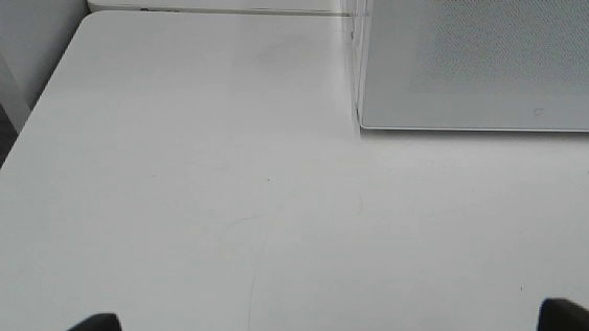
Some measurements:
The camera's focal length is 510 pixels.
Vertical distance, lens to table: 34.8 cm
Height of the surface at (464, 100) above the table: 4.7 cm
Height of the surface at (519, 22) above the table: 12.5 cm
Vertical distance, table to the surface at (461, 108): 3.8 cm
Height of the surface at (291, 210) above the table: 0.0 cm
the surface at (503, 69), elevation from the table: 8.1 cm
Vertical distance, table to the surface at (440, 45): 10.4 cm
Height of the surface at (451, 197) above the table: 0.0 cm
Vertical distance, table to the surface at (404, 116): 3.0 cm
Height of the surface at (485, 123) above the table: 1.9 cm
